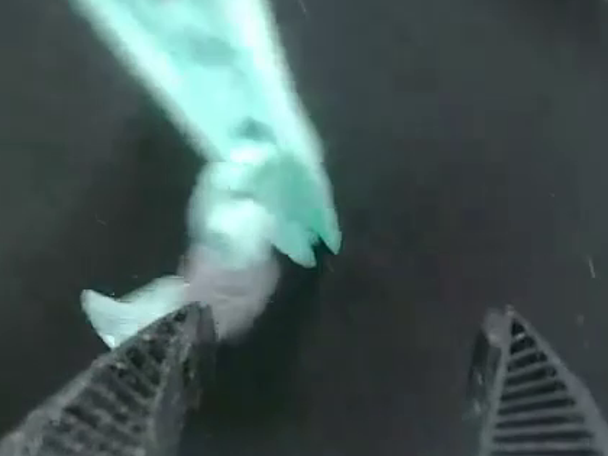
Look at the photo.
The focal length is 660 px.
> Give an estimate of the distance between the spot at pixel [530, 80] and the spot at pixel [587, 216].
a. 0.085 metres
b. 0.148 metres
a
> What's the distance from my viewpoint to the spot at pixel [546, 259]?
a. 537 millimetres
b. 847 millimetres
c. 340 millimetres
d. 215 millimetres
c
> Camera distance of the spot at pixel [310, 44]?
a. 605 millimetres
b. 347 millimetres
b
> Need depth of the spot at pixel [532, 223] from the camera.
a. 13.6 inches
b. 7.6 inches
a
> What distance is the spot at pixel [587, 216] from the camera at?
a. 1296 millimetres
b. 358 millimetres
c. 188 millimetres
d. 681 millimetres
b
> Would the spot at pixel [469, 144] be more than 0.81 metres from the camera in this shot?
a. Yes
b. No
b
